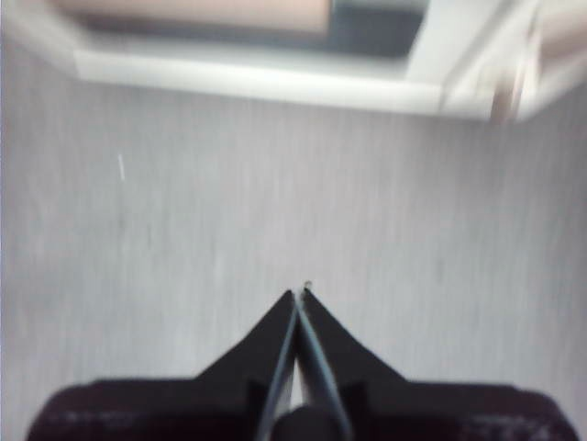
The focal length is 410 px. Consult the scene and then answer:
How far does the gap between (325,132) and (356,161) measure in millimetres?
36

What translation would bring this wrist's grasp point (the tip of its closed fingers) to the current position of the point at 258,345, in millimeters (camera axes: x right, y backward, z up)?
(-9, 42, -2)

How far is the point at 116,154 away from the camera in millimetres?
361

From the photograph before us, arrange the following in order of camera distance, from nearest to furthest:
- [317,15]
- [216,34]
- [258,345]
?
[258,345] < [317,15] < [216,34]

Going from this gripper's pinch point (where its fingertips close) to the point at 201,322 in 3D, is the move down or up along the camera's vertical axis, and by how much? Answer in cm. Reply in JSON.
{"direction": "down", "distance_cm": 6.1}

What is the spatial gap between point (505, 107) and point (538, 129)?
0.084m

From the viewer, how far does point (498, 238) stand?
1.102 ft

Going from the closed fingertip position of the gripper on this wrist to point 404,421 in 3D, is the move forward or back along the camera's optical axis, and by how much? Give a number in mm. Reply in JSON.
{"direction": "back", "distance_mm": 81}

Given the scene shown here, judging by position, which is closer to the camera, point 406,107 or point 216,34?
point 216,34

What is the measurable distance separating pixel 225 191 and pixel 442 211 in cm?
18.2

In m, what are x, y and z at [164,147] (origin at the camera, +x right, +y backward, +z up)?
(-0.118, -0.358, 0.062)

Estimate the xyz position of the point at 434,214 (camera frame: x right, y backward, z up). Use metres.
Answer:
(0.110, -0.340, 0.004)

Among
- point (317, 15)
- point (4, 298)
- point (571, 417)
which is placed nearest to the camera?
point (317, 15)

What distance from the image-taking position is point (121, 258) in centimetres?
35.7

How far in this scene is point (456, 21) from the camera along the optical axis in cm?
20.7

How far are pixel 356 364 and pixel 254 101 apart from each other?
302 millimetres

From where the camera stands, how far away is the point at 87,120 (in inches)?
14.30

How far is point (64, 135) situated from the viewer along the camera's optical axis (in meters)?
0.364

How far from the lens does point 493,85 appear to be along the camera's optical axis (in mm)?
269

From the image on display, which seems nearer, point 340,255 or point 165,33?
point 165,33

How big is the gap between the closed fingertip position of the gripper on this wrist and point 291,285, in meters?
0.215

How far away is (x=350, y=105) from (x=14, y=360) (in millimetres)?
364

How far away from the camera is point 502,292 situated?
0.334m

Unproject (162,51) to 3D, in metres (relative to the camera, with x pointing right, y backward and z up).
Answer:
(-0.101, -0.303, 0.122)

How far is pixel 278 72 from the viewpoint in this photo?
0.310m

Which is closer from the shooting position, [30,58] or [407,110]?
[407,110]

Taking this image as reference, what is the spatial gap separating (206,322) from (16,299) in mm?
169
